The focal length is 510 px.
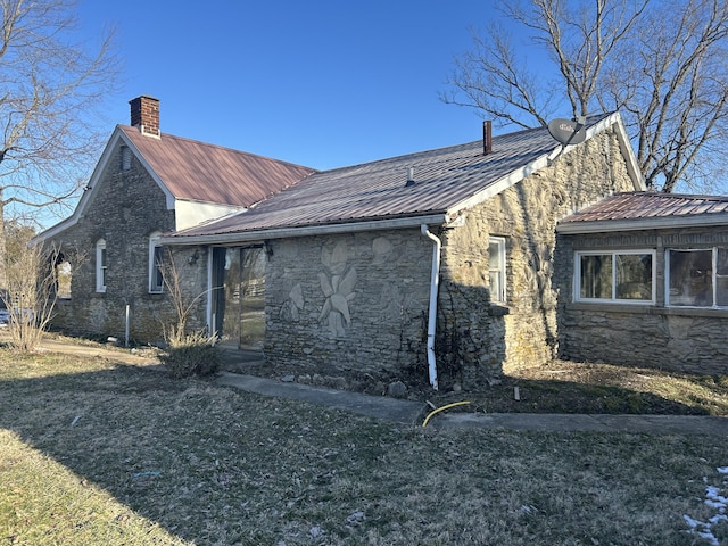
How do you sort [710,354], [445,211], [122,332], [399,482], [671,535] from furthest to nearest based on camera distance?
[122,332] → [710,354] → [445,211] → [399,482] → [671,535]

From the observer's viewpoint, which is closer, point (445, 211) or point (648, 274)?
point (445, 211)

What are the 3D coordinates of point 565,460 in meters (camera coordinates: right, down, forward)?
(1.95, 1.81, 4.98)

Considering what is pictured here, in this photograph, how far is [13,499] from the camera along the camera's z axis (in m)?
4.08

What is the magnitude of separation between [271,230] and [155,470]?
19.0 ft

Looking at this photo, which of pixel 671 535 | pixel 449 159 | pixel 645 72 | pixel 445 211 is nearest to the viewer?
pixel 671 535

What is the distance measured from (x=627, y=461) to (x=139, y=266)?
42.8 feet

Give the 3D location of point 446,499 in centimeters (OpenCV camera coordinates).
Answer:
(66, 181, 412)

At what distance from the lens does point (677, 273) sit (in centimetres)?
949

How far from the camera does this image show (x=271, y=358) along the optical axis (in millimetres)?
10312

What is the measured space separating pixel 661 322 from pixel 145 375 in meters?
9.46

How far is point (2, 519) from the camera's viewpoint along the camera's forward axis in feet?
12.3

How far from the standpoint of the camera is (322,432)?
5.87m

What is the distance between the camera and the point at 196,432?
5.86 m

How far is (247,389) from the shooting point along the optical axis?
8094 millimetres

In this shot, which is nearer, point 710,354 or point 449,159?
point 710,354

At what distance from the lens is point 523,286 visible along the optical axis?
964 centimetres

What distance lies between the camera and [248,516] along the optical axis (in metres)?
3.88

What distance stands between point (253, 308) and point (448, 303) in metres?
5.62

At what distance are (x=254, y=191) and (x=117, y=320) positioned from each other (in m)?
5.45

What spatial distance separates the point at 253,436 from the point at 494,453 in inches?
103

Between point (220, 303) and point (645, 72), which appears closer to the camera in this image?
point (220, 303)

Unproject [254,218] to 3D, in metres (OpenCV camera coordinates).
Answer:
(-2.61, -1.28, 12.24)
